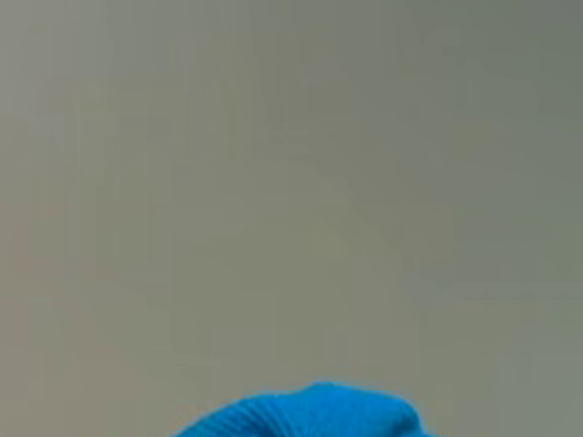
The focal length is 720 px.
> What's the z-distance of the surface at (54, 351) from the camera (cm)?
Roughly 62.4cm from the viewpoint.
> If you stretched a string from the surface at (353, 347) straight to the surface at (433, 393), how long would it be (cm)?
About 10.1cm.
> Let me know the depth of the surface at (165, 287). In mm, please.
It's about 604mm away.
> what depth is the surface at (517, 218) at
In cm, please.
I'd estimate 60.1cm.
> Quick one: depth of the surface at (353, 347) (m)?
It's about 0.648m away.
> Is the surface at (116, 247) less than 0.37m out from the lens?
nope
